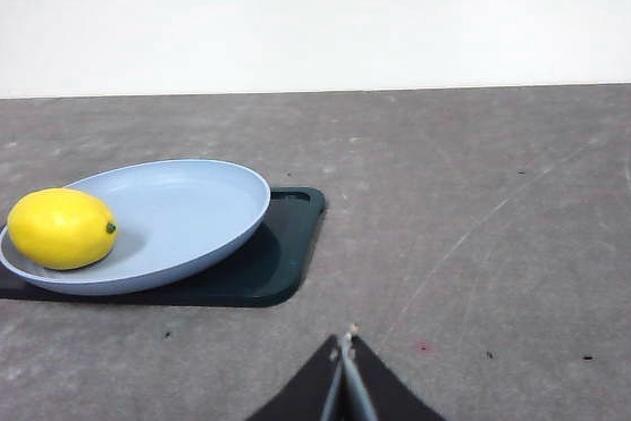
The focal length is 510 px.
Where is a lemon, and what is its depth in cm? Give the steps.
Location: (60, 228)
Endpoints: (61, 188), (61, 269)
Size in pixels = 269 - 188 = 81 px
Physical size ≈ 5.7 cm
Distance from the camera = focal length × physical size / size in pixels = 510 × 5.7 / 81 = 35.9 cm
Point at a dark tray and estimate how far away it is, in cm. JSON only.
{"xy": [262, 274], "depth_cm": 36.3}
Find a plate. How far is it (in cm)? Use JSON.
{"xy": [187, 211], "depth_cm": 43.5}
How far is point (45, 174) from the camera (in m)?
0.553
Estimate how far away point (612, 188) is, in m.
0.448
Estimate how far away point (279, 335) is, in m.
0.317
